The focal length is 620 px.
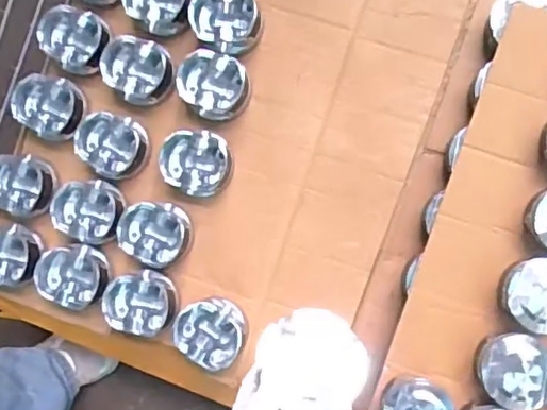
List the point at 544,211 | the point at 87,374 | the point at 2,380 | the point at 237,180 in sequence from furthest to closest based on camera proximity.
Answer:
the point at 87,374 > the point at 2,380 > the point at 237,180 > the point at 544,211

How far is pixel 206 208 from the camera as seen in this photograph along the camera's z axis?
79.5 cm

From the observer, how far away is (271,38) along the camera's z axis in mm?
794

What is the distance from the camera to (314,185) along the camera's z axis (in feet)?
2.578

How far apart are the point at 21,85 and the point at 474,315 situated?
0.634 metres

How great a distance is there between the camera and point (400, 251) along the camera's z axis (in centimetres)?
83.1

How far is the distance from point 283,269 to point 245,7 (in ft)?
1.075

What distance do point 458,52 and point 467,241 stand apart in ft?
0.822

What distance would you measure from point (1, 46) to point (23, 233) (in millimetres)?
237

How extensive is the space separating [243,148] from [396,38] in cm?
23.4

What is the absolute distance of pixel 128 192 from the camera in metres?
0.809

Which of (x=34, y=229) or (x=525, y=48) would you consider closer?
(x=525, y=48)

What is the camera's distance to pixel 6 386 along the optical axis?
940mm

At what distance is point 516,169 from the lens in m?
0.758

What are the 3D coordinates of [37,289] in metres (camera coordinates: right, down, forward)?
(-0.296, 0.106, 0.784)

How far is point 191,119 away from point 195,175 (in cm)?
8.4

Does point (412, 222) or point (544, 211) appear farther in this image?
point (412, 222)

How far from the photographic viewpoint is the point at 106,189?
31.20 inches

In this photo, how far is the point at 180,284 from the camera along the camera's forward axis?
0.792 metres

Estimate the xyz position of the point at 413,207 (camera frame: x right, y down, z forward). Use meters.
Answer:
(0.185, 0.003, 0.827)

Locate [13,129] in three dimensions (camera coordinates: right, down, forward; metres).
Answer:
(-0.347, -0.101, 0.828)

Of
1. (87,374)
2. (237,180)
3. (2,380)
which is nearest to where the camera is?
(237,180)

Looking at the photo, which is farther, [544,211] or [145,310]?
[145,310]
